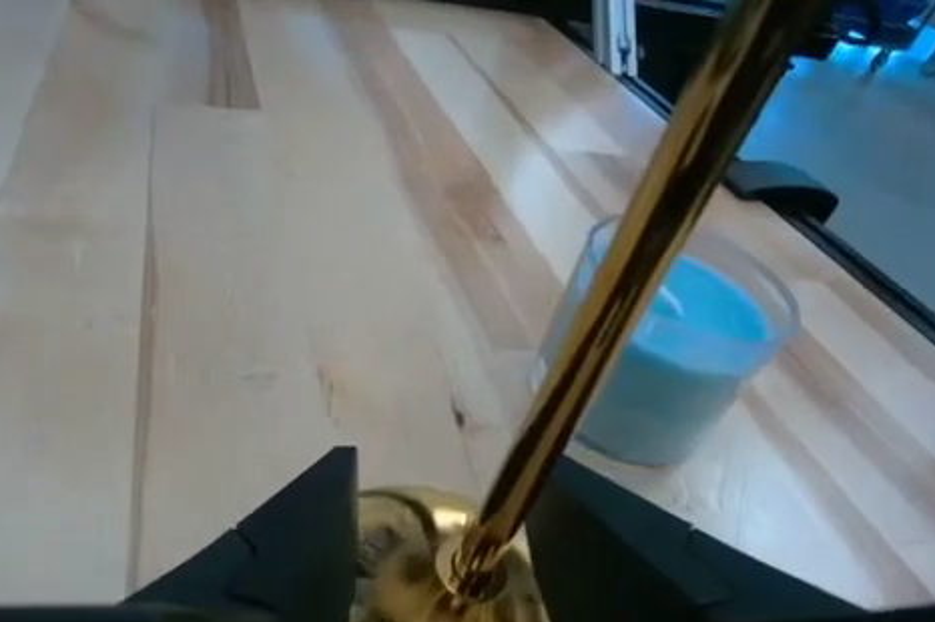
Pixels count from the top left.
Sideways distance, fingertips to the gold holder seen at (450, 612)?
1 millimeter to the right.
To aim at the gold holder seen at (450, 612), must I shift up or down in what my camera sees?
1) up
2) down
2)
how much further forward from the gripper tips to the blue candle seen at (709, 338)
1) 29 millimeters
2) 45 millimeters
2)
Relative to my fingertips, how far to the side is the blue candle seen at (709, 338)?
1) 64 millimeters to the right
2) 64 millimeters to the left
1)
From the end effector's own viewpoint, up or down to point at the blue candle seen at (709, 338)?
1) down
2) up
2)
